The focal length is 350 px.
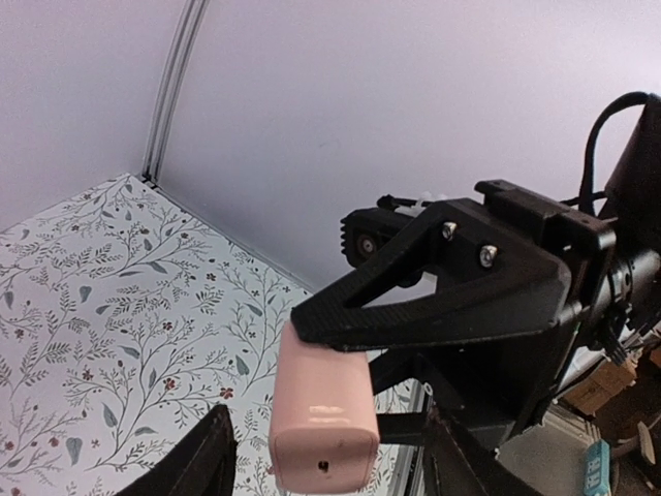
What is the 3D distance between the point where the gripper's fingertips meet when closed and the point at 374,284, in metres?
0.046

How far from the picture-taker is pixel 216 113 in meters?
0.619

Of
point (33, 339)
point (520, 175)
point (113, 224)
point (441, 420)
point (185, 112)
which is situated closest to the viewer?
point (441, 420)

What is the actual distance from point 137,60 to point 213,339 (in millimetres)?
495

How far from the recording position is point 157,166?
0.709m

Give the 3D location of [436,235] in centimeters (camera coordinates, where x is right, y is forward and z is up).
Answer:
(3.9, 12.4, 0.3)

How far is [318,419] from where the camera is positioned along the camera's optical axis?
75 millimetres

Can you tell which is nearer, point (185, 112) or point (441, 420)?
point (441, 420)

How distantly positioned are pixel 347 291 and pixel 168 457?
69 millimetres

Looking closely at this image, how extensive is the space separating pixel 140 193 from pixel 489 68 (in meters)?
0.659

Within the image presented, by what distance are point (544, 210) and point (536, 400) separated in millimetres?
73

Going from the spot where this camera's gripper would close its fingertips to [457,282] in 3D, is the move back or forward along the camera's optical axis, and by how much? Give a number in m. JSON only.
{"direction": "forward", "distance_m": 0.027}

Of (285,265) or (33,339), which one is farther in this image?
(285,265)

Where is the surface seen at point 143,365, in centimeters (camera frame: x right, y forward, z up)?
(-23.6, 38.9, -15.5)

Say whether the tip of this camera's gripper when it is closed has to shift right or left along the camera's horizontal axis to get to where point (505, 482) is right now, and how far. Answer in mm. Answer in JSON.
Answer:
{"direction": "right", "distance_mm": 35}

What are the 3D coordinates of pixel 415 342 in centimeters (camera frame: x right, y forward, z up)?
(2.4, 9.3, -2.7)

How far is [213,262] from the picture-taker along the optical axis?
58.5 centimetres

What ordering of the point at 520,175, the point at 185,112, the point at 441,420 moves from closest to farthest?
the point at 441,420 < the point at 520,175 < the point at 185,112

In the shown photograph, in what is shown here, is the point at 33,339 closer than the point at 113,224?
Yes

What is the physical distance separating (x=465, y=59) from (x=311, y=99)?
25.6 centimetres

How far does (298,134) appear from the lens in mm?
587

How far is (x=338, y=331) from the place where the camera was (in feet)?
0.307

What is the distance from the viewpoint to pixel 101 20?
38.0 cm

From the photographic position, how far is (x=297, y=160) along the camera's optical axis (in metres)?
0.608

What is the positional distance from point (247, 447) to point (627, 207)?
0.434 metres

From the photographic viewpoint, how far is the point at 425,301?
0.096 metres

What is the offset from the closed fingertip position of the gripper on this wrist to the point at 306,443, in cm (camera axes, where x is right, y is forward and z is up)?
(-0.6, -1.7, 0.4)
